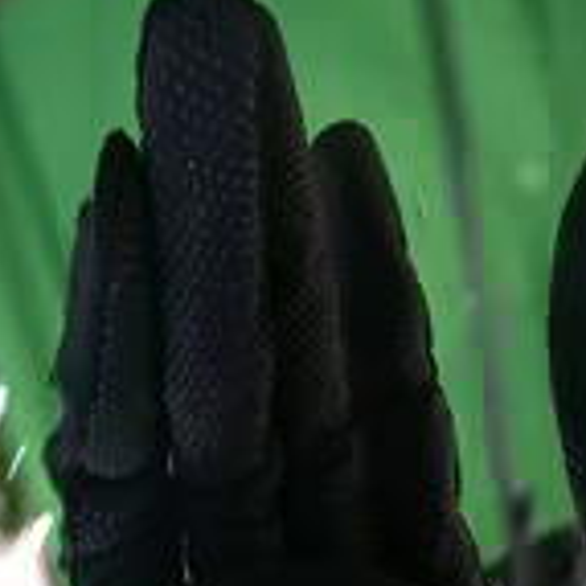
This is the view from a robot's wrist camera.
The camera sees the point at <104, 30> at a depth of 1.24 m.
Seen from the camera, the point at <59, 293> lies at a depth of 1.30 m.
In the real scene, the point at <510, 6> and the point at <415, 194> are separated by 0.35 m, point to point.
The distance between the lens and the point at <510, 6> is 1.20 m.
